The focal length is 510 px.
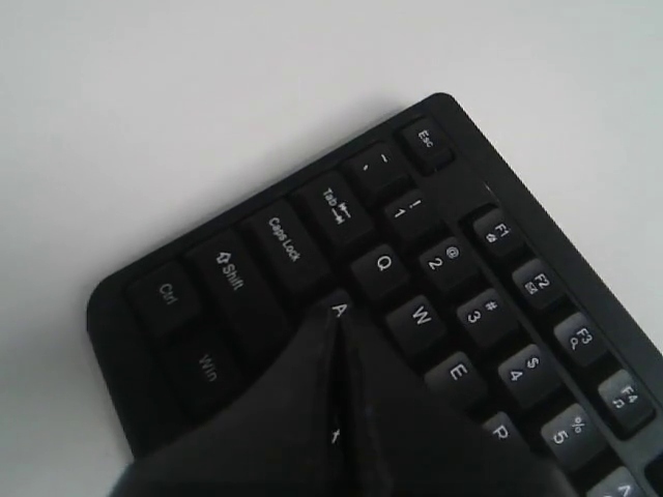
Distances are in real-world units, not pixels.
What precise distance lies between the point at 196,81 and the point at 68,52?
0.050 metres

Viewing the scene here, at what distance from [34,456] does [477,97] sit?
0.629 ft

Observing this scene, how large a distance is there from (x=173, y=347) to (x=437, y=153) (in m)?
0.102

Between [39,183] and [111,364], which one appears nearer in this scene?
[111,364]

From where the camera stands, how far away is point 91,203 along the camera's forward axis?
177 mm

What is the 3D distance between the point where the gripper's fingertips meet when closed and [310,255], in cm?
4.5

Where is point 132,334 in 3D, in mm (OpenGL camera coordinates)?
(-58, -31, -151)

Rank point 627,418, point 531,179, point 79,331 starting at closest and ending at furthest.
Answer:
1. point 627,418
2. point 79,331
3. point 531,179

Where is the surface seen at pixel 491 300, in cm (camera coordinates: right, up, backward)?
(4.8, -2.1, -15.2)

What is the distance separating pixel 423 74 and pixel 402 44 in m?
0.016

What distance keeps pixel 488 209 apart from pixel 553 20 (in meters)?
0.105

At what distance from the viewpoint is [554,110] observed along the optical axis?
0.653 ft

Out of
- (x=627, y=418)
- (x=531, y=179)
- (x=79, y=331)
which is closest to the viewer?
(x=627, y=418)

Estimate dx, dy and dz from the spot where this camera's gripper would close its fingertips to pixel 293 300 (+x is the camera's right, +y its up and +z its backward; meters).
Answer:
(-0.013, 0.012, -0.031)

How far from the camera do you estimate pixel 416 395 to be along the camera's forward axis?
7.8 cm

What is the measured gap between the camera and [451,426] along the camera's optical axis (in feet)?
0.222

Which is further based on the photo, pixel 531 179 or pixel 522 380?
pixel 531 179

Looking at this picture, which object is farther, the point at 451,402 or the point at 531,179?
the point at 531,179

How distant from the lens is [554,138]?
7.67 inches

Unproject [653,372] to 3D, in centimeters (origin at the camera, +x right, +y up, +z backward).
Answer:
(9.3, -4.1, -14.9)

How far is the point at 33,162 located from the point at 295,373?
146 mm

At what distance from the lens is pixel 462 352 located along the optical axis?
0.147 meters

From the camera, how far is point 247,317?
0.490ft

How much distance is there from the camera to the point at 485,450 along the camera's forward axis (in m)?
0.060

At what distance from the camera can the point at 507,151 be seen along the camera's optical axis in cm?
19.2

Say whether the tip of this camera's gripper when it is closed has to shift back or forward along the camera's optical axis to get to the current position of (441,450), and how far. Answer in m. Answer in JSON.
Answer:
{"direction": "back", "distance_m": 0.061}

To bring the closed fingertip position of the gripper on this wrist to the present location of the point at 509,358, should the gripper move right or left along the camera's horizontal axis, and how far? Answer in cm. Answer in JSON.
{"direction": "right", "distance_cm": 4.9}
